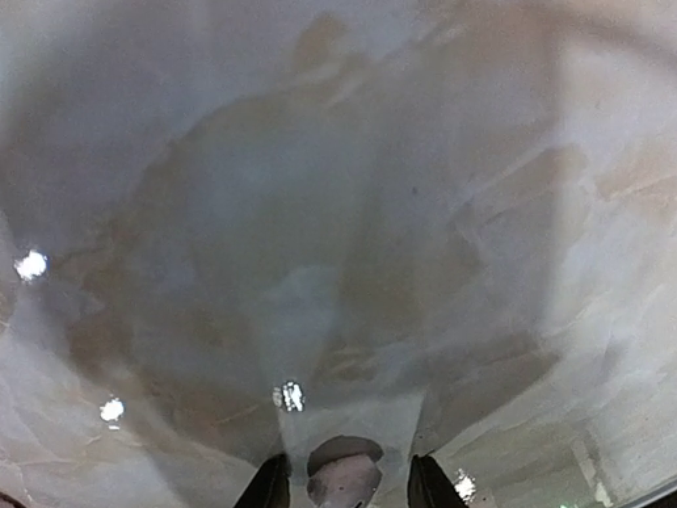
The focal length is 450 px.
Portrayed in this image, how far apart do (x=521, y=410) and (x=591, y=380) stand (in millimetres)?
18

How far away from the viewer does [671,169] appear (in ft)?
0.195

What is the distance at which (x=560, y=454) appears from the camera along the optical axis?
113 mm

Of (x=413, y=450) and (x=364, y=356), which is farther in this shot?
(x=413, y=450)

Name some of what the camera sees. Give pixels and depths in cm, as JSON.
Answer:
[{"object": "small pale bud", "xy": [344, 483], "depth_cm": 9.0}]

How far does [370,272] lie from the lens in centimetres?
6.4

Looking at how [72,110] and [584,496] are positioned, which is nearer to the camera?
[72,110]

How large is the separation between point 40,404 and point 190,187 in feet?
0.205

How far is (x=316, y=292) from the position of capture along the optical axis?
0.065 m

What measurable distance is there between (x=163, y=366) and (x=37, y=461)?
60mm

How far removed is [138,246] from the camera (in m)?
0.057

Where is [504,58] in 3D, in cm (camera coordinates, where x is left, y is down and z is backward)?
(-2.0, -2.3, -4.8)

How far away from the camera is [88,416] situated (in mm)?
78

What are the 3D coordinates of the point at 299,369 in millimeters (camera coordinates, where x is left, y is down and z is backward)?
(7, 20, -74)

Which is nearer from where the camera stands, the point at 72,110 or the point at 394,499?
the point at 72,110

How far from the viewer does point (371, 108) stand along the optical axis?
0.050m

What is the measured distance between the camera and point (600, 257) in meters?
0.068

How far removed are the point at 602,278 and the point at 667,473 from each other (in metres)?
0.179
